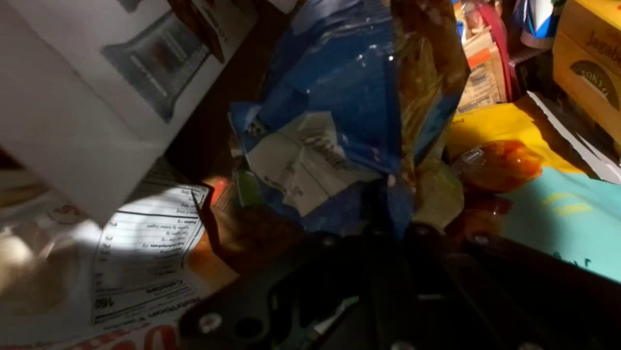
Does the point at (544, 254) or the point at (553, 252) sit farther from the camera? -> From the camera's viewpoint, the farther of the point at (544, 254) and the point at (553, 252) is the point at (553, 252).
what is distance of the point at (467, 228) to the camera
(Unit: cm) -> The camera depth at the point at (467, 228) is 23.0 cm.
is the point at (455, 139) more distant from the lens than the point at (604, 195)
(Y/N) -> Y
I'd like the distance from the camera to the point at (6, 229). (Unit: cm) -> The range from the camera to the point at (6, 229) is 26.0 cm.
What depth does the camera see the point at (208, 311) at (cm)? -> The point at (208, 311) lies at roughly 8.9 cm from the camera.
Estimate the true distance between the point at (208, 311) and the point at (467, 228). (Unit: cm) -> From the point at (208, 311) to the point at (467, 228) it is 18.9 cm.
